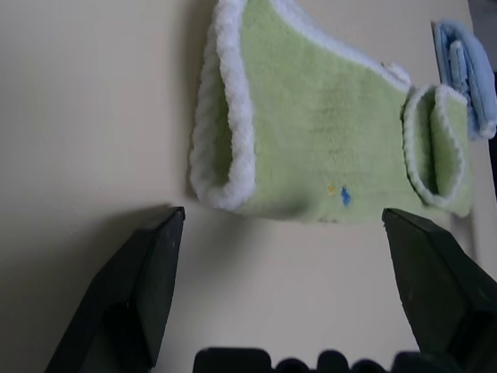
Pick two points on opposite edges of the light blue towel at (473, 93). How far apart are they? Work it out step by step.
Real size ≈ 18.1 cm
Opposite edges: (446, 21), (490, 138)
Apparent size = √((490 - 446)² + (138 - 21)²) = 125 px
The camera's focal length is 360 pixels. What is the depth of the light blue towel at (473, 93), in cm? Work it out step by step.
Distance = focal length · real size / apparent size = 360 · 18.1 / 125 = 52.1 cm
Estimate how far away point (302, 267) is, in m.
0.20
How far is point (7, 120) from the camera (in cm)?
10.1
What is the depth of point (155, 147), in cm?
13.6
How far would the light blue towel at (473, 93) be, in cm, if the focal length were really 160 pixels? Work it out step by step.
Distance = focal length · real size / apparent size = 160 · 18.1 / 125 = 23.2 cm
